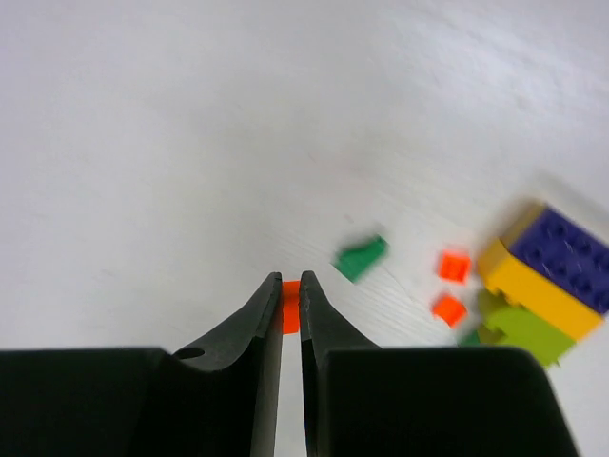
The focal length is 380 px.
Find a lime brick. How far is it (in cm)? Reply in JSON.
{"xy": [532, 333], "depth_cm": 21.2}
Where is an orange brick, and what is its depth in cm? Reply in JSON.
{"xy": [290, 308], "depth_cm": 14.6}
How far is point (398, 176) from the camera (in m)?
0.230
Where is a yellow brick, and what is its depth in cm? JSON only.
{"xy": [528, 287], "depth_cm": 20.4}
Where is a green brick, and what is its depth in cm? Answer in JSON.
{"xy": [361, 258], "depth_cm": 23.7}
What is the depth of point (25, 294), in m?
0.336
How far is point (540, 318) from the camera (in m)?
0.208
